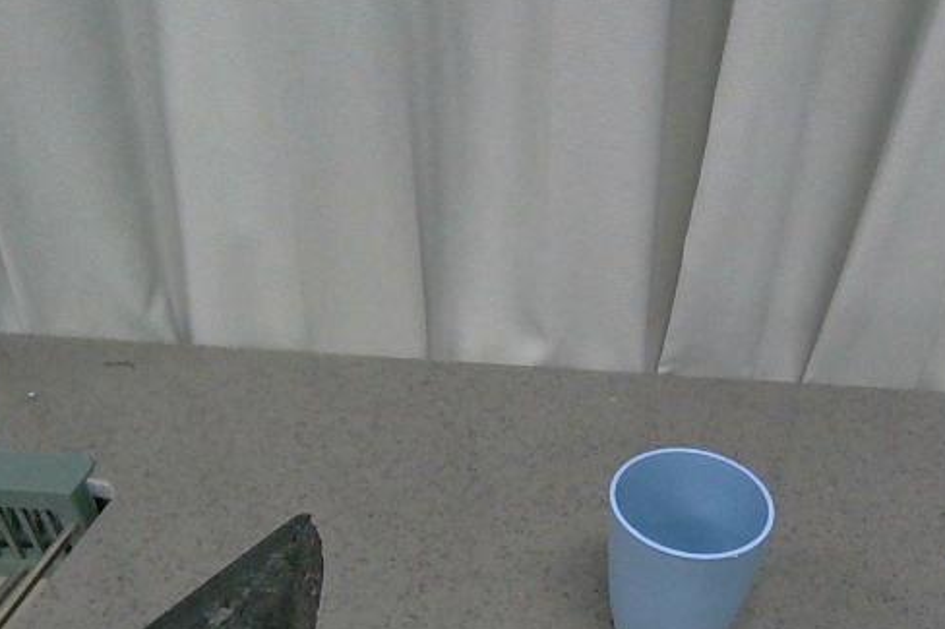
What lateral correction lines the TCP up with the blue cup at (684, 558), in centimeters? Right 4.4 centimetres.
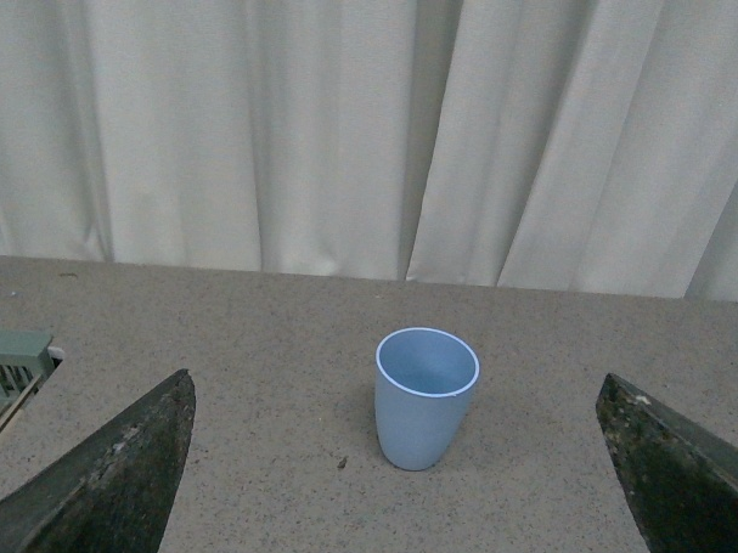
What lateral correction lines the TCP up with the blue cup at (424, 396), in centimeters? Right 4.6 centimetres.
